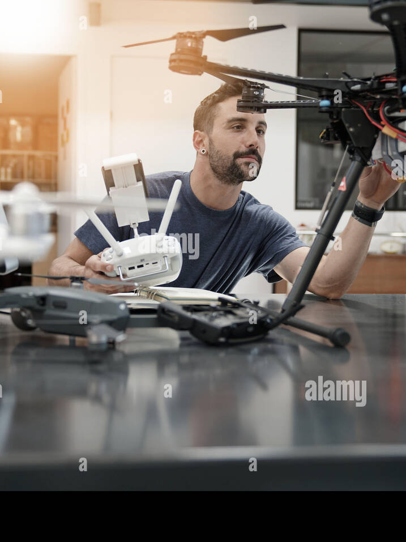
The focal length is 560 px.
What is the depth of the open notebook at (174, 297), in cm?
89.2
